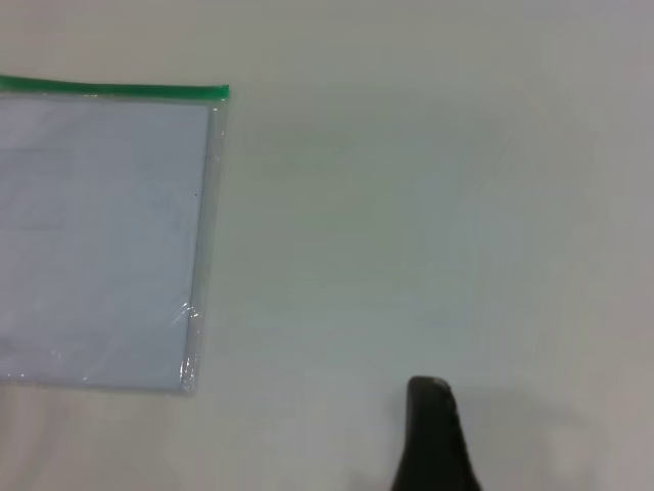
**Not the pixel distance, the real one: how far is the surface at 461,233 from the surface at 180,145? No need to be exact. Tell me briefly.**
The 3D distance between the surface at 461,233 and the surface at 180,145 comes to 23 centimeters.

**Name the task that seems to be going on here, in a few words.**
Possibly handling a clear plastic bag

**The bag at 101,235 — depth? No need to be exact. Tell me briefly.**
The camera is separated from the bag at 101,235 by 47 centimeters.

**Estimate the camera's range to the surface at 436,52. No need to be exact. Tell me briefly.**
The surface at 436,52 lies at roughly 50 centimeters from the camera.

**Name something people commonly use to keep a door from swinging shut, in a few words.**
A rubber doorstop

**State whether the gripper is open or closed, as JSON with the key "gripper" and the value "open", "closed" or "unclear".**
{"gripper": "unclear"}

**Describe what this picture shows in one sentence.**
A clear plastic bag with a green strip along its top edge and a flat, pale grey sheet-like item inside lies on a plain pale surface, with a dark gripper tip at the bottom of the view.

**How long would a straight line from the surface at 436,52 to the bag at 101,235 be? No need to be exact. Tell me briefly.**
As the crow flies, the surface at 436,52 to the bag at 101,235 is 30 centimeters.

